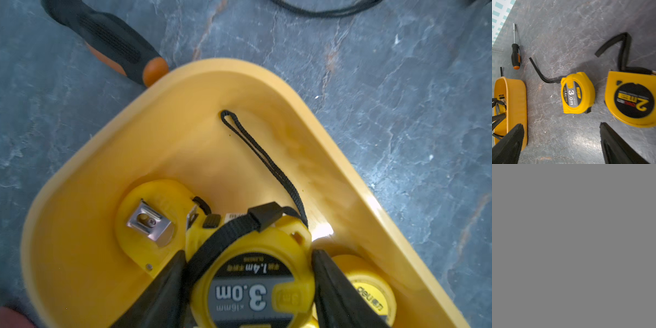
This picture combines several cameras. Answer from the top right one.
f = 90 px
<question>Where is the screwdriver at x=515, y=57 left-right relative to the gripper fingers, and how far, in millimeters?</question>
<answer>I need to move sideways to line up with the screwdriver at x=515, y=57, and the move is 168mm left.</answer>
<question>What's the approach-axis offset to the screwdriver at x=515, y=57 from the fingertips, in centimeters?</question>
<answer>In the pointing direction, the distance still to close between the jaws and the screwdriver at x=515, y=57 is 27.4cm.</answer>
